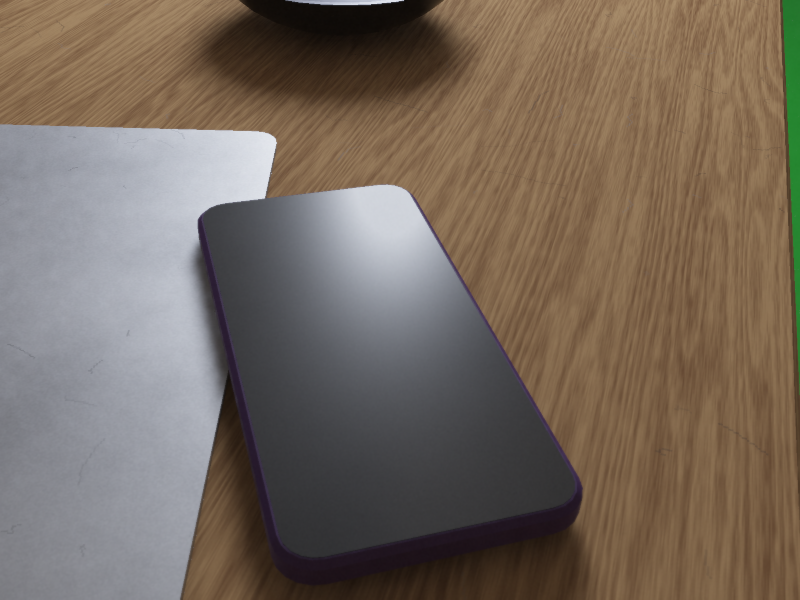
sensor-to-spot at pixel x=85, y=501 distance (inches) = 8.7
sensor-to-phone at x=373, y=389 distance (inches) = 9.6
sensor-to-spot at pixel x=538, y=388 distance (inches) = 10.3
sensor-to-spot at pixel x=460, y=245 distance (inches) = 12.5
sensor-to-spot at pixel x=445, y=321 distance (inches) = 10.5
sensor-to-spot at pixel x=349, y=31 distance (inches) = 17.4
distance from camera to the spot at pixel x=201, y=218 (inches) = 12.0
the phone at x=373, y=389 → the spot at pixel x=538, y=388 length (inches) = 1.9
